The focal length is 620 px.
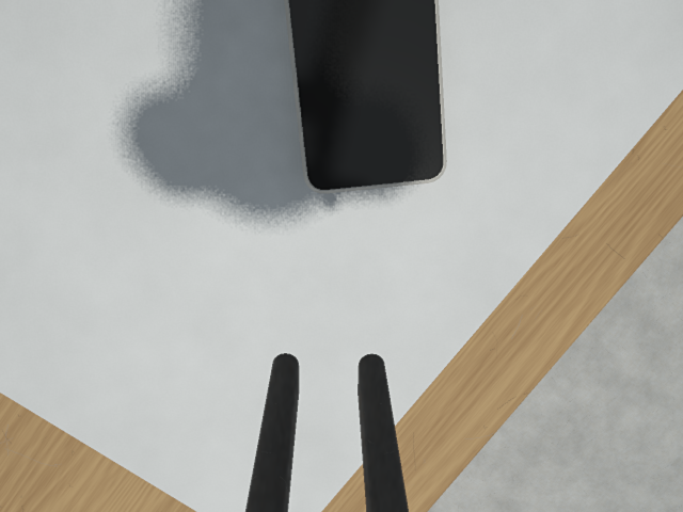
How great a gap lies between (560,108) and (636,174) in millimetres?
53

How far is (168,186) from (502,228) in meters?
0.166

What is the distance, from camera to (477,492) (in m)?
1.139

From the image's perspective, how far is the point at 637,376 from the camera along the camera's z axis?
1.099 m

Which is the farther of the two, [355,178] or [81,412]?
[81,412]

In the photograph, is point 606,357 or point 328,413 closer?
point 328,413

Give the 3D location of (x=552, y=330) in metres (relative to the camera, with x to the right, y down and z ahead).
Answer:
(0.112, 0.039, 0.328)

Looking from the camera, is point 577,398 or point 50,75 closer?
point 50,75

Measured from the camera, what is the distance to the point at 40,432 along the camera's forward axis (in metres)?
0.326

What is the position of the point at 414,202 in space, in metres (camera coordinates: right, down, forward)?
(0.036, -0.027, 0.305)

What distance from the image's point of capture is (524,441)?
1.118m

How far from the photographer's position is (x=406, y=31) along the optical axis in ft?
0.911

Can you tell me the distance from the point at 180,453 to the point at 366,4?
0.245m

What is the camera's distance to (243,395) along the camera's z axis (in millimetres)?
325

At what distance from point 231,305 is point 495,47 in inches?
7.04

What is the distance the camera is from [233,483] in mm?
337

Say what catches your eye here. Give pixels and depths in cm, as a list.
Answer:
- phone (367, 92): 28.3 cm

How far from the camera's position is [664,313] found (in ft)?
3.519
